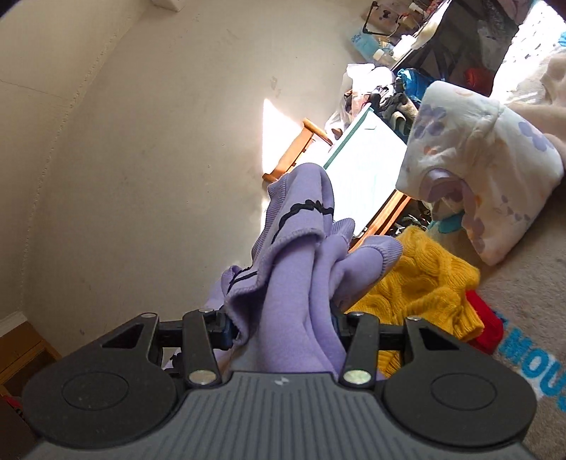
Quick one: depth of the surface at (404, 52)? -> 857 mm.
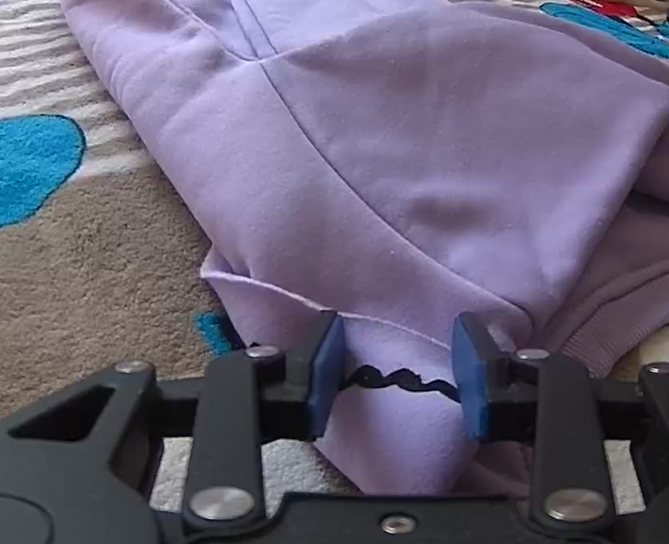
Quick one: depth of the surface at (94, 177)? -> 223 mm.
